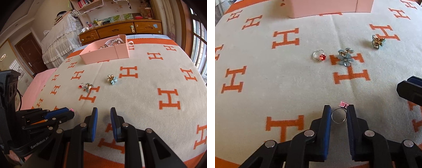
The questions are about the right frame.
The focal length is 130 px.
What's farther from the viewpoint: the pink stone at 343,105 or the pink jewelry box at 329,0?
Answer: the pink jewelry box
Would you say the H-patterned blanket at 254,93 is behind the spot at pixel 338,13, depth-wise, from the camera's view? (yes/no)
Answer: no
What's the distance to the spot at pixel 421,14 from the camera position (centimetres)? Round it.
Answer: 24cm
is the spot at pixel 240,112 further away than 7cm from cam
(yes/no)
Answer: yes
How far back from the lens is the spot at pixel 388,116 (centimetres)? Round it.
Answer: 13cm
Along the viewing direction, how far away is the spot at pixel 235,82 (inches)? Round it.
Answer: 6in
